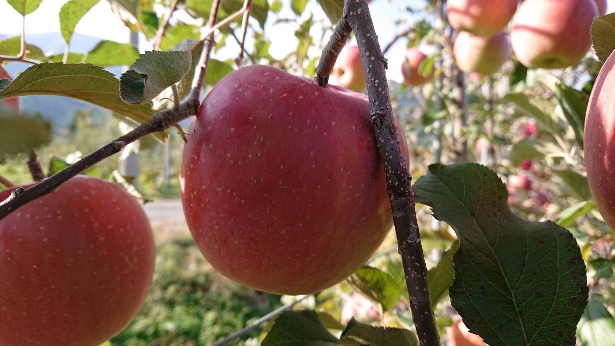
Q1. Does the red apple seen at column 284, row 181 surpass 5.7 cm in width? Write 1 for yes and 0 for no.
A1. 1

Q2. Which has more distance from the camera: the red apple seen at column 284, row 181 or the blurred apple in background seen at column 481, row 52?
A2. the blurred apple in background

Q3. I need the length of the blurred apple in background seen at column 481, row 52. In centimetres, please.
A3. approximately 7.1 cm

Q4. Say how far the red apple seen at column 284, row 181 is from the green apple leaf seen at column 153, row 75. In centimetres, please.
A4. approximately 6.9 cm

